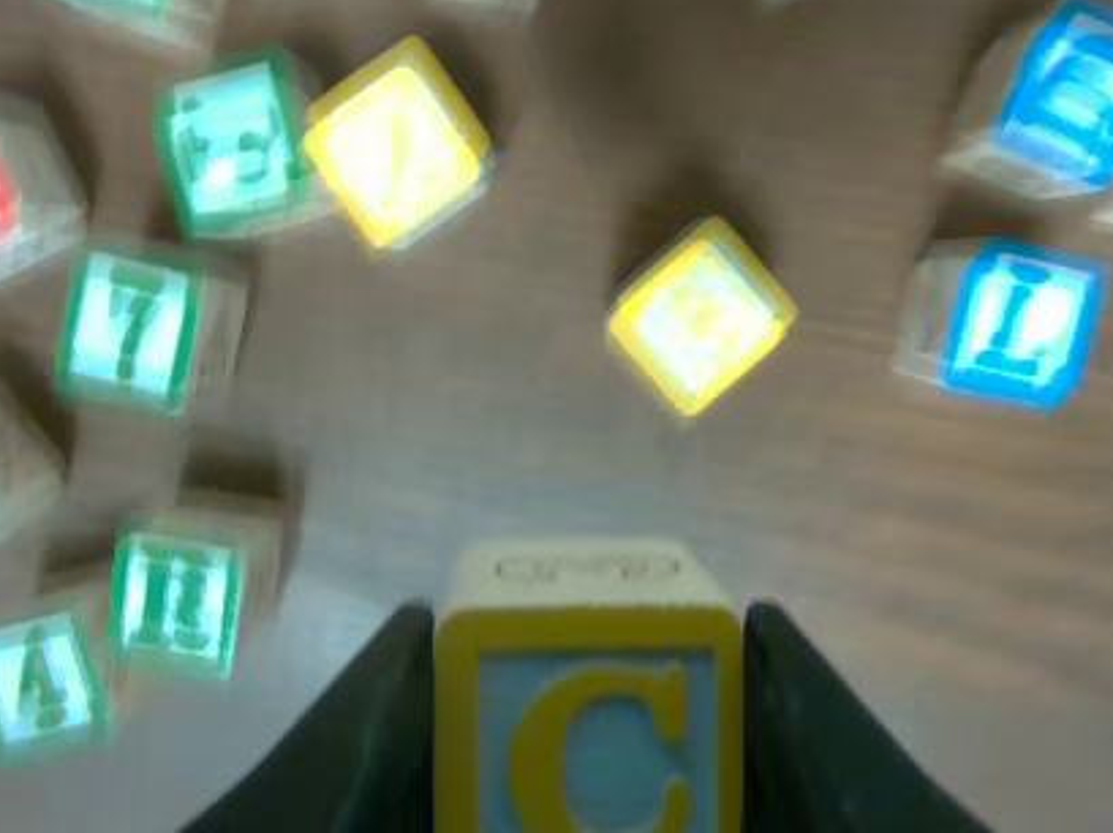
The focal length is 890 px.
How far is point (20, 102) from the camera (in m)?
0.224
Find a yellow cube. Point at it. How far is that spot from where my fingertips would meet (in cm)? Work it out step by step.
Where the fingertips would meet: pixel (563, 657), depth ~ 9.5 cm
Yellow cube: pixel (398, 148), depth ~ 19.6 cm
Ahead = object depth - fingertip depth = 19.6 - 9.5 = 10.1 cm
Right of the fingertips ~ -3.8 cm
Down from the fingertips ~ -7.7 cm
Total distance = sqrt(ahead**2 + right**2 + down**2) = sqrt(10.1**2 + (-3.8)**2 + (-7.7)**2) = 13.3 cm
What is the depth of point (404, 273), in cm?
22.9
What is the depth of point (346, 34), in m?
0.223
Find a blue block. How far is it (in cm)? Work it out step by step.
Pixel: (1030, 306)
Edge pixels: (1005, 400), (1042, 252)
Size in the image = sqrt((1042 - 1005)**2 + (400 - 252)**2) = 153 px
Physical size ~ 3.5 cm
Depth = focal length * physical size / size in the image = 890 * 3.5 / 153 = 20.4 cm
